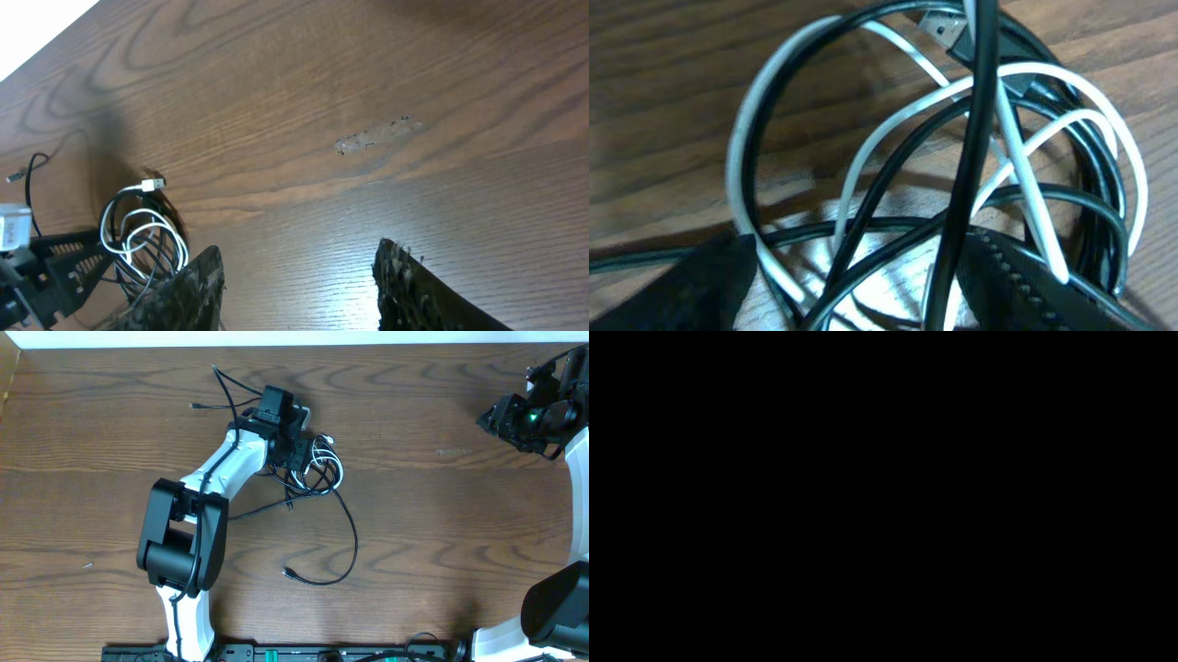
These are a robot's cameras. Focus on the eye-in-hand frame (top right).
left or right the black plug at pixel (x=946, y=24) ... right
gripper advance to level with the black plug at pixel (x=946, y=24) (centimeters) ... 5.8
